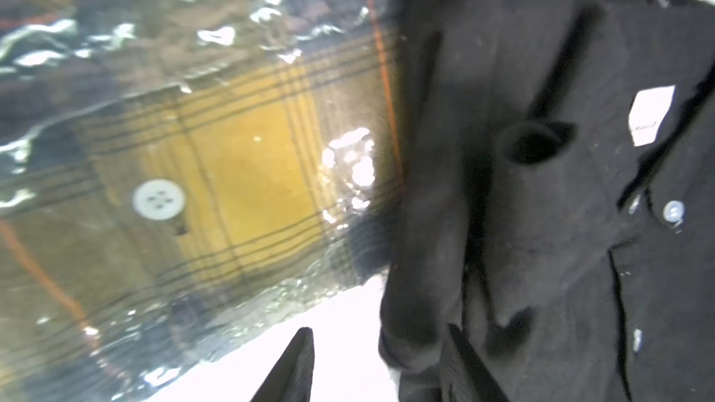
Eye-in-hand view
Depth aside, aligning with the white label seen at <652, 101> needs a move of 13 cm to the right and 5 cm up.
The side-to-side move that centers the gripper on the dark cloth seen at <622, 314> is 14 cm to the right.
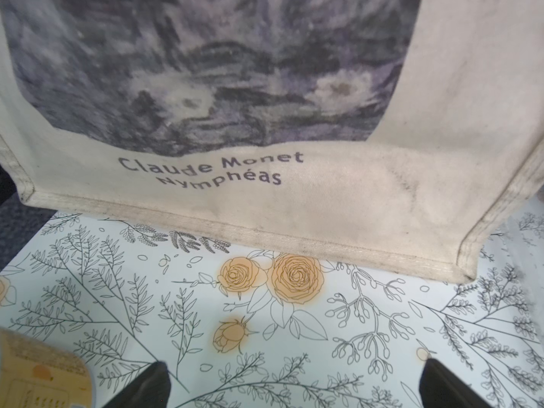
Depth aside, aligning with the can needs a move of 11 cm to the left and 0 cm down.
